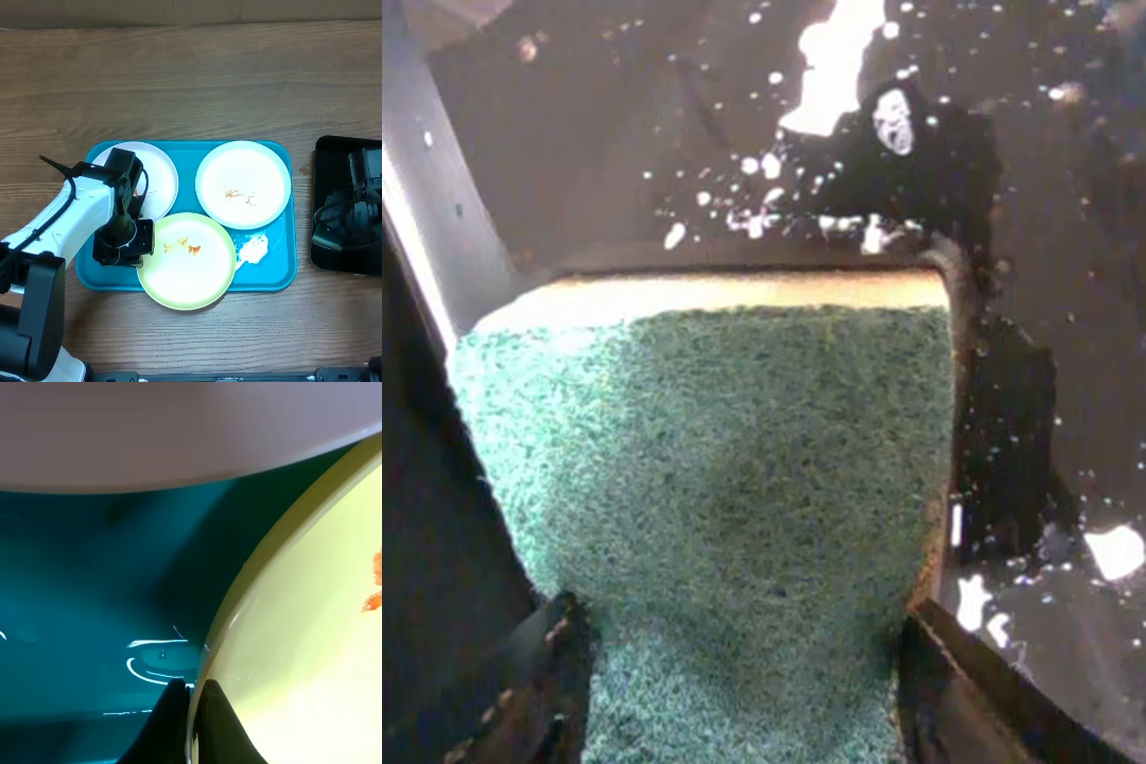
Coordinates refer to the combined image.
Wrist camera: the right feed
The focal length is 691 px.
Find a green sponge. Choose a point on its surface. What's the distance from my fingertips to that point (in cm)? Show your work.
Where the fingertips would meet: pixel (739, 632), depth ≈ 9.5 cm
Green sponge: pixel (713, 489), depth ≈ 8.1 cm
Forward = object depth - fingertip depth = 8.1 - 9.5 = -1.4 cm
Right of the fingertips ≈ -0.3 cm
Down from the fingertips ≈ -2.2 cm
Total distance = √(forward² + right² + down²) = √((-1.4)² + (-0.3)² + (-2.2)²) = 2.6 cm
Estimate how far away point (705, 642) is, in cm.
8.9
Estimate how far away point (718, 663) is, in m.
0.090
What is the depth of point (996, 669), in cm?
7.4
